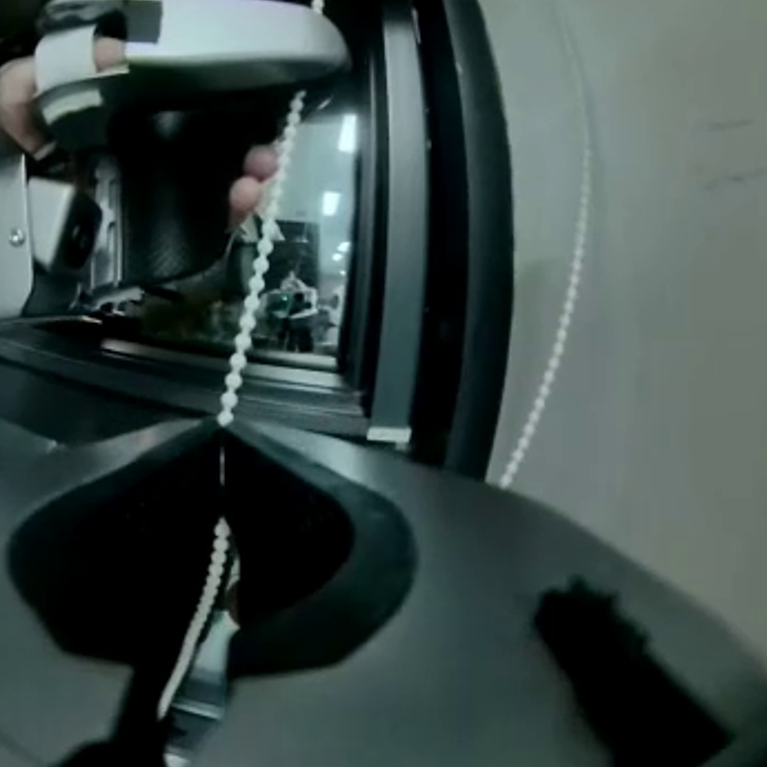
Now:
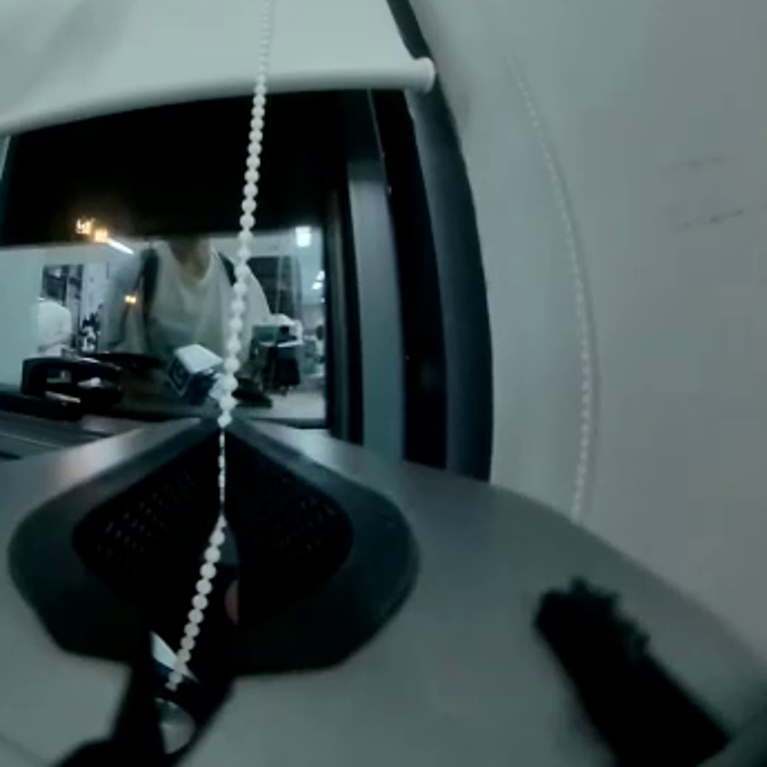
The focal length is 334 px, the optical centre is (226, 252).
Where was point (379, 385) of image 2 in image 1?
[397, 333]
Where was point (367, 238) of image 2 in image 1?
[402, 188]
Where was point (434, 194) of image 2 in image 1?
[474, 150]
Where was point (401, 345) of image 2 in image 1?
[423, 297]
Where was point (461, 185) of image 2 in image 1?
[501, 145]
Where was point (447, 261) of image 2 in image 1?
[480, 215]
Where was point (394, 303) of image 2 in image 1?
[422, 254]
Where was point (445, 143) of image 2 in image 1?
[489, 102]
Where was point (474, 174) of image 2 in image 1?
[515, 135]
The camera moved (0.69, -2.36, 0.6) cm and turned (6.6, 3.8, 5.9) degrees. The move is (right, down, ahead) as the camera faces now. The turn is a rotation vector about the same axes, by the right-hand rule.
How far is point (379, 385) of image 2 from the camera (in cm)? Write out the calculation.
Same point in image 1: (397, 333)
Lens distortion: too large to triangulate
Depth by eye: about 22.7 cm
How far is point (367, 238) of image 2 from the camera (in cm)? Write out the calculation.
Same point in image 1: (402, 188)
Lens distortion: too large to triangulate
Depth by eye: about 25.0 cm
